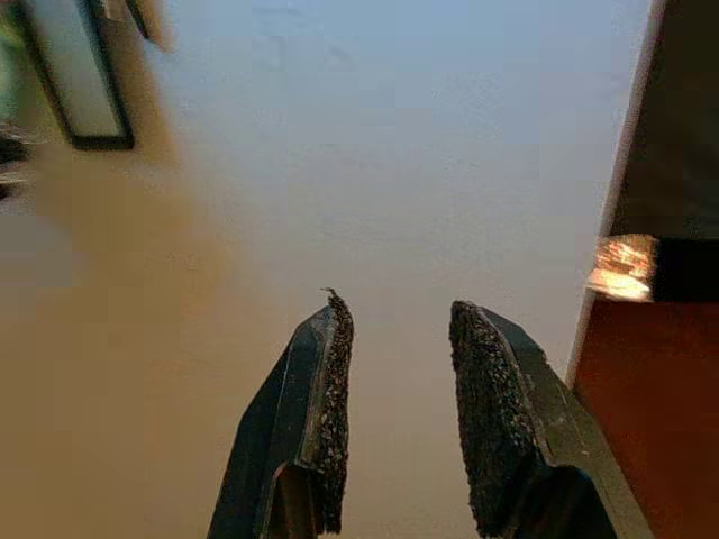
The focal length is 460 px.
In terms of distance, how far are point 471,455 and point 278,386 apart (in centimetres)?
4.1

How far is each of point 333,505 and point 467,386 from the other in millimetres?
36

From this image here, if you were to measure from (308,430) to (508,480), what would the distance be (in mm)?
32

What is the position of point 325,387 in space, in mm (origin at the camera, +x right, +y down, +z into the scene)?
(-6, 22, 79)

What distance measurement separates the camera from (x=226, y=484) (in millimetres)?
68

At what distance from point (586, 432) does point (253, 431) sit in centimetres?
5.3

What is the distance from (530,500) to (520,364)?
0.070 feet

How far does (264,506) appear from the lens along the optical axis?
0.06 m

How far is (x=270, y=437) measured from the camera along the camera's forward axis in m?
0.07

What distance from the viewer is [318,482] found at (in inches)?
2.78

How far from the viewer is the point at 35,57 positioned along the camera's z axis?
0.683ft

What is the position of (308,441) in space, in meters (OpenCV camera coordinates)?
(-0.008, 0.028, 0.071)

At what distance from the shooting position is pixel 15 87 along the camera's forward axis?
8.53 inches

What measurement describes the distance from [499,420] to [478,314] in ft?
0.09

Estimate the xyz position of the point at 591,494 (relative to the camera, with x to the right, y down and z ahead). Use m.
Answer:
(0.034, 0.033, 0.065)

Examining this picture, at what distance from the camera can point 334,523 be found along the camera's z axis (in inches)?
3.04

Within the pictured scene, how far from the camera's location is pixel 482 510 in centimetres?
7.8

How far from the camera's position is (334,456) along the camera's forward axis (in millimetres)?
75
